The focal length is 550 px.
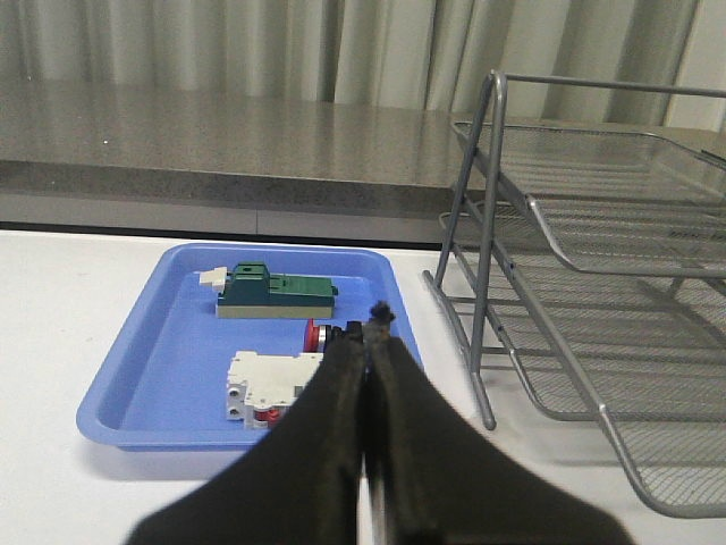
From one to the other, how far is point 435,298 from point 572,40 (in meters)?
0.97

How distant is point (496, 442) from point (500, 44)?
43.88 inches

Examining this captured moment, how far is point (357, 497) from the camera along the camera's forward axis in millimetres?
90

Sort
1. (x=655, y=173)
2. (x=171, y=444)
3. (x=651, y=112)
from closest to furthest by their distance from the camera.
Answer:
1. (x=171, y=444)
2. (x=655, y=173)
3. (x=651, y=112)

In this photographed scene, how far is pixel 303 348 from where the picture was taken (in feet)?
1.77

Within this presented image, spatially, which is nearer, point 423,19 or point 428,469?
point 428,469

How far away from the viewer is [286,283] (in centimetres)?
59.1

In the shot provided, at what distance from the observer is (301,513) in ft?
0.20

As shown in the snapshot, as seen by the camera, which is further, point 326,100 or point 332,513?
point 326,100

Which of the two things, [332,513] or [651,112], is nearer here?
[332,513]

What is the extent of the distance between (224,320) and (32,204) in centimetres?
34.6

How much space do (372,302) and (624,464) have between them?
1.204ft

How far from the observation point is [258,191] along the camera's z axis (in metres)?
0.73

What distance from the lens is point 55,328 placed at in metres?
0.54

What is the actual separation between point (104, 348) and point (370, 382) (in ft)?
1.57

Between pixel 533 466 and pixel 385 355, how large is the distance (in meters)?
0.38

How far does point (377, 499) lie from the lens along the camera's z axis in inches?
3.61

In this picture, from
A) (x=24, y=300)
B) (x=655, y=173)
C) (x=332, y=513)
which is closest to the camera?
(x=332, y=513)

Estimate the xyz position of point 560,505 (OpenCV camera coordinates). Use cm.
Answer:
(2.2, 2.9, 6.2)

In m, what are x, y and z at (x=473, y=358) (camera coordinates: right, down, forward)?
(0.099, 0.100, 0.501)

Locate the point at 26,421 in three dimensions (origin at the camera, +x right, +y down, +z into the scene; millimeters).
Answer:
(-257, 132, 426)

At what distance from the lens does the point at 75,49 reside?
1.26 m

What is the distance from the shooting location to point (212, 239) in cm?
76.9
